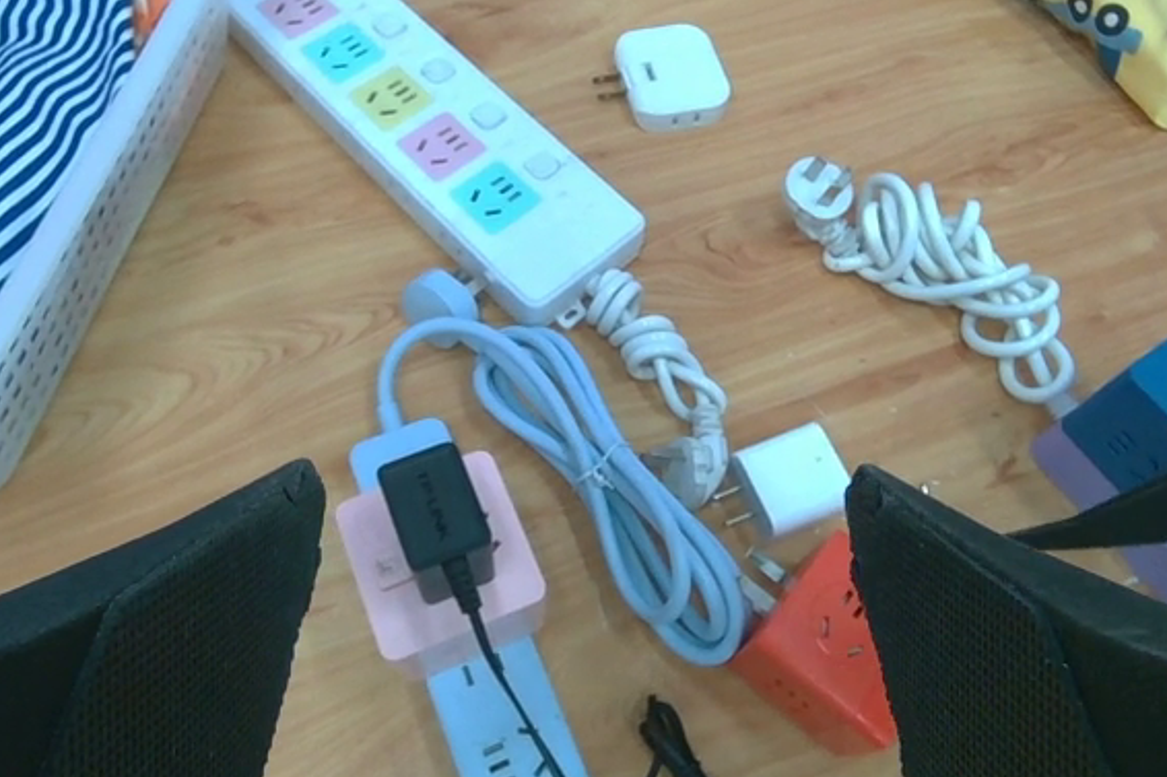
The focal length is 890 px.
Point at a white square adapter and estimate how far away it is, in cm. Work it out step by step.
Pixel: (667, 56)
Edges: (623, 90), (720, 64)
Size in the image = √((720 - 623)² + (90 - 64)²) = 100 px
Real size ≈ 5.9 cm
Distance = focal length · real size / size in the image = 890 · 5.9 / 100 = 52.5 cm
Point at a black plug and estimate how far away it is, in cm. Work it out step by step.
Pixel: (429, 499)
Edges: (416, 452), (469, 604)
Size in the image = √((469 - 416)² + (604 - 452)²) = 161 px
Real size ≈ 4.7 cm
Distance = focal length · real size / size in the image = 890 · 4.7 / 161 = 26.0 cm
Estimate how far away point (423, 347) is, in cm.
43.7
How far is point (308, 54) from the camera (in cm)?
47.6
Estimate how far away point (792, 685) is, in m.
0.335
